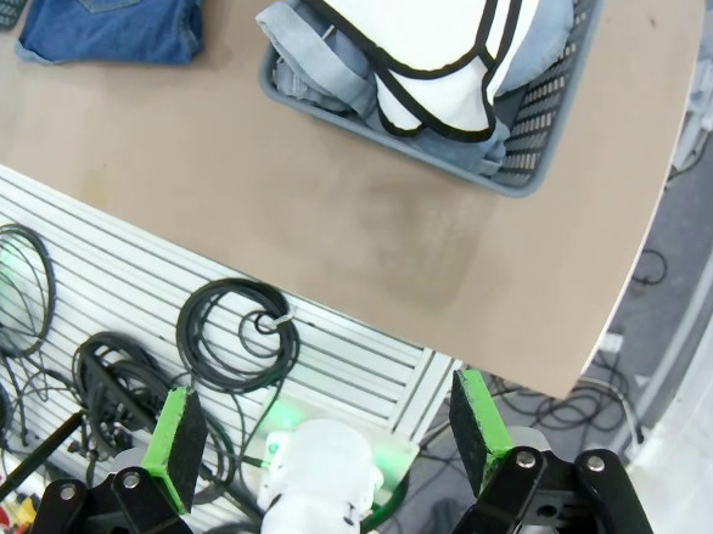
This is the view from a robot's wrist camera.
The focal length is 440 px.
**Question:** Looking at this photo, is the spot at (689, 247) or the spot at (215, 423) farther from where the picture was taken?
**Answer:** the spot at (689, 247)

**Question:** Looking at this photo, is the spot at (420, 382) or the spot at (568, 29) farther from where the picture was taken?
**Answer:** the spot at (420, 382)

**Question:** Looking at this photo, is the spot at (421, 520) or the spot at (66, 414) farther from where the picture was taken?
**Answer:** the spot at (421, 520)

**Question:** Please tell me the depth of the spot at (211, 324) as seen from the camera.
**Answer:** The depth is 61.2 centimeters.

**Question:** What's the distance between the spot at (211, 324) and the spot at (420, 382)?
**Answer:** About 31.2 centimeters.

